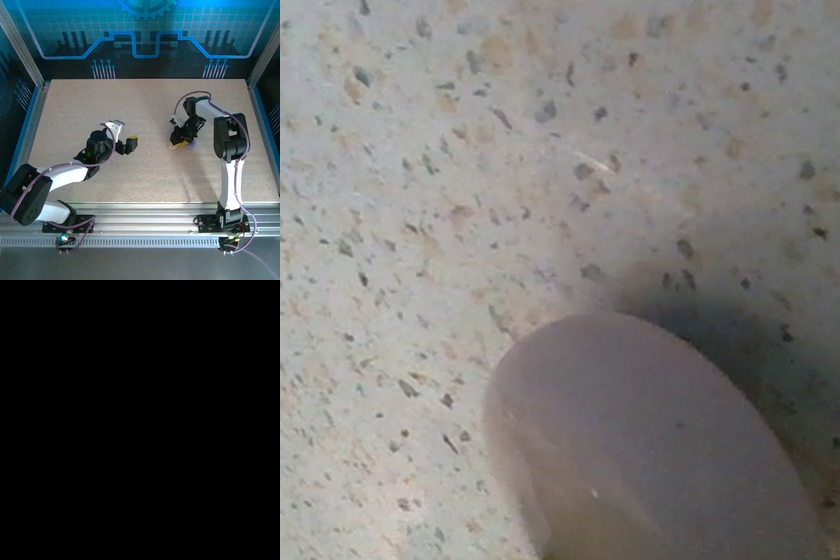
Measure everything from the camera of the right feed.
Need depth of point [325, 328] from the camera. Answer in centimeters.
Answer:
Approximately 14.6 cm.
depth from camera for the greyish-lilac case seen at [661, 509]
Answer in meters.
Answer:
Maybe 0.066 m.
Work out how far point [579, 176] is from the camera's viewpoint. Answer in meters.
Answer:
Approximately 0.092 m.
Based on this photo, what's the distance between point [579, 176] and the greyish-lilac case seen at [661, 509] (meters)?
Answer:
It comes to 0.042 m.
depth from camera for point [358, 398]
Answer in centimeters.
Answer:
Estimated at 15.0 cm.
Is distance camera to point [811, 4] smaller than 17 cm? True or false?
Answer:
true
